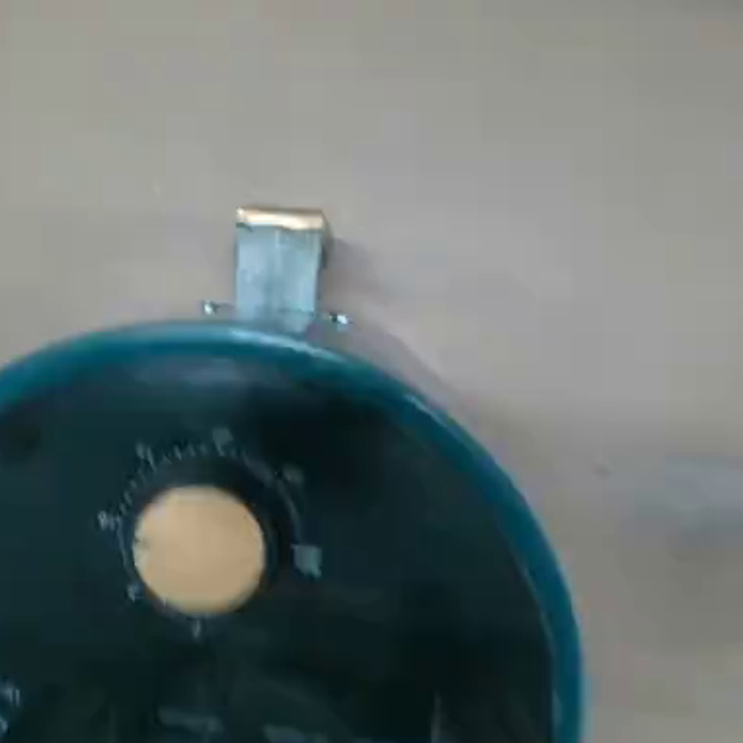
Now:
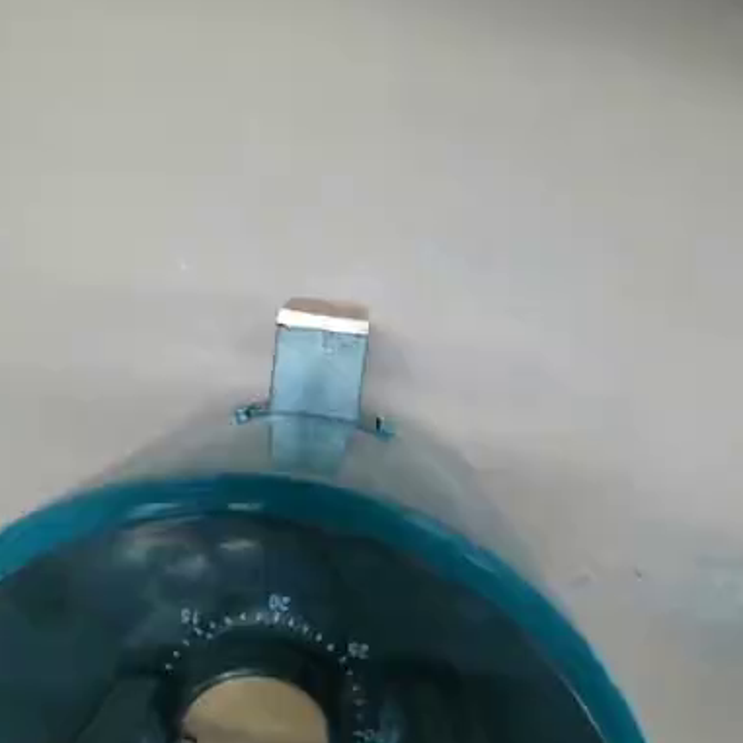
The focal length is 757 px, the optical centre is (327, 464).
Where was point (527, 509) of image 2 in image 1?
[496, 413]
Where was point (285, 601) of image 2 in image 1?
[230, 432]
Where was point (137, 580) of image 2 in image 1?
[100, 417]
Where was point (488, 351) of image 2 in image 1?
[454, 261]
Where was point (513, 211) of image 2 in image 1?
[474, 122]
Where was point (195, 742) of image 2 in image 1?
[149, 544]
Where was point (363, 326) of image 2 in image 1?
[317, 223]
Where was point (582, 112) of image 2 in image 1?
[538, 20]
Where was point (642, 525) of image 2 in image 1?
[606, 424]
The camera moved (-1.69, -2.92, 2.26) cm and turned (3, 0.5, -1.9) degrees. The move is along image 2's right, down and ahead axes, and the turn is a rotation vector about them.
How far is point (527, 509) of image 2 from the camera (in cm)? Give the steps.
Match in image 1: (496, 413)
Lens distortion: small
Corrected for the turn = (496, 413) rotated by (-3, -0.5, 1.9) degrees = (490, 458)
Parallax in y = 458 - 509 = -51 px
Pixels from centre = 458 - 464 = -6 px
Depth = (focal length * move down - pixels from centre * move ahead) / parallax = (757 * (-2.92) - (-6) * 2.26) / (-51) = (-2210.44 - (-13.56)) / (-51) = -2196.88 / (-51) = 43.1 cm
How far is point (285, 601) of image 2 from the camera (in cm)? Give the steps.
Match in image 1: (230, 432)
Lens distortion: small
Corrected for the turn = (230, 432) rotated by (-3, -0.5, 1.9) degrees = (224, 468)
Parallax in y = 468 - 601 = -133 px
Pixels from centre = 468 - 464 = 4 px
Depth = (focal length * move down - pixels from centre * move ahead) / parallax = (757 * (-2.92) - 4 * 2.26) / (-133) = (-2210.44 - 9.04) / (-133) = -2219.48 / (-133) = 16.7 cm
